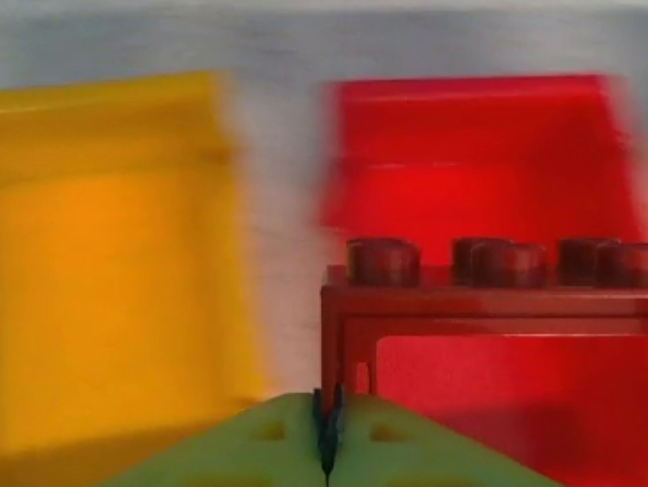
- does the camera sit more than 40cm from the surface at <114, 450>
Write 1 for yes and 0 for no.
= 0
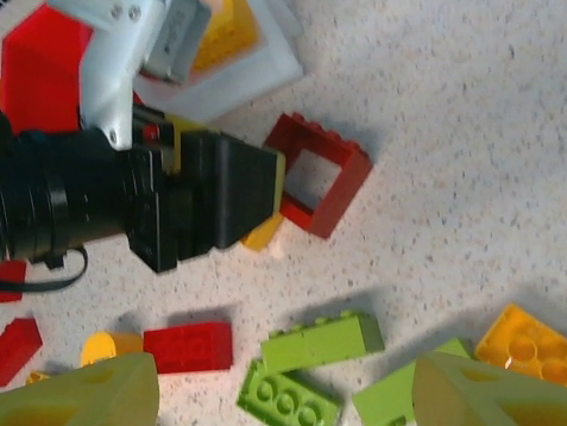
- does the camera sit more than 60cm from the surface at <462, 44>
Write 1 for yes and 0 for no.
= 0
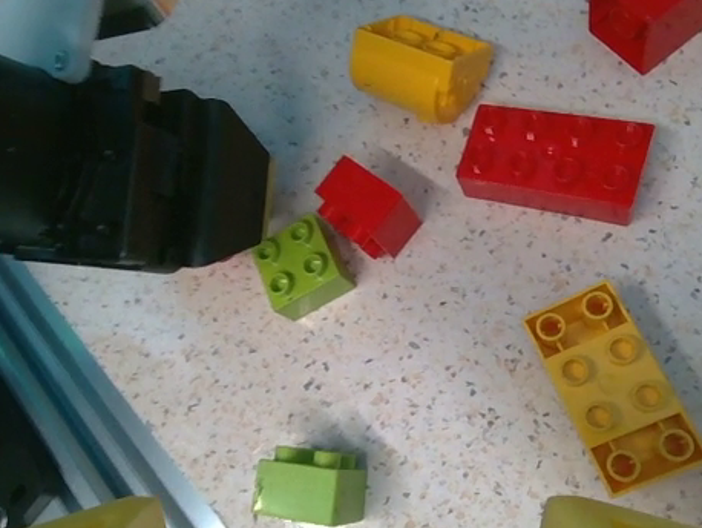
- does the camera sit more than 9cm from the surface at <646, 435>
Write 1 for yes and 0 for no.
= 1
